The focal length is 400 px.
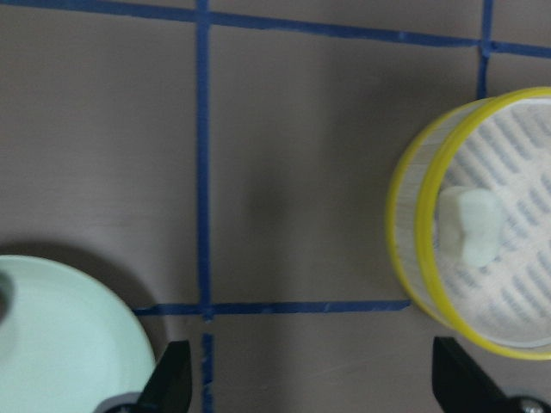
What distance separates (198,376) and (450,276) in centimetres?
26.4

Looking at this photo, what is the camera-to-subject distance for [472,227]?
0.333 meters

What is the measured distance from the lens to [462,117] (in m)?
0.330

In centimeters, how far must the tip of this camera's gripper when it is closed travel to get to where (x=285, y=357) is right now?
26.6

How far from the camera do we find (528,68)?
38.7 cm

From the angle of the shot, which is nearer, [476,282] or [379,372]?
[476,282]

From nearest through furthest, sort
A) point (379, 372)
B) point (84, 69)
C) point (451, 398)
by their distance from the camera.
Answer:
point (451, 398)
point (84, 69)
point (379, 372)

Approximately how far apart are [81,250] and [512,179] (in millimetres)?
398

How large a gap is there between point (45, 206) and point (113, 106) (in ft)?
0.373

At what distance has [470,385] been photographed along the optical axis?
0.118 metres

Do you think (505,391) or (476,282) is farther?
(505,391)

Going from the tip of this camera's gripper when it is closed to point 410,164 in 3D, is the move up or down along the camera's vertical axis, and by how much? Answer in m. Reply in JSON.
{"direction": "up", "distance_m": 0.097}

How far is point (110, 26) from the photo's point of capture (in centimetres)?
35.9

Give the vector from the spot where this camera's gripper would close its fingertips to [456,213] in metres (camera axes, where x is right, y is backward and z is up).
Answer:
(0.139, -0.178, 0.053)

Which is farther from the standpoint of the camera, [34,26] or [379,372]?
[379,372]

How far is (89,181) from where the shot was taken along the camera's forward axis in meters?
0.374

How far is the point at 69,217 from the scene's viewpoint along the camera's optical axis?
0.375 m

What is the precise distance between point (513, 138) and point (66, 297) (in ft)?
1.347

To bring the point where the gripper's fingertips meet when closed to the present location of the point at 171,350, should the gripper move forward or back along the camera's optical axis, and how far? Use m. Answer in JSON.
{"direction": "back", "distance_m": 0.022}

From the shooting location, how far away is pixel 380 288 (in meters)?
0.410

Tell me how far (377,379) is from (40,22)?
475mm

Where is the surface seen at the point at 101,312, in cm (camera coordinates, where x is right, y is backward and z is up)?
(-15.9, -35.9, -9.4)

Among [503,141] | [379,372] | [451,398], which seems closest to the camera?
[451,398]

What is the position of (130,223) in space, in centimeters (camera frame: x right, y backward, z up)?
(-14.0, -37.9, -1.4)

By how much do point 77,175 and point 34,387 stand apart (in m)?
0.195

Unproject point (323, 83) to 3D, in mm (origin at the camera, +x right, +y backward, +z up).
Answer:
(44, -383, 120)

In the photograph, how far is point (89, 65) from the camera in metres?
0.363
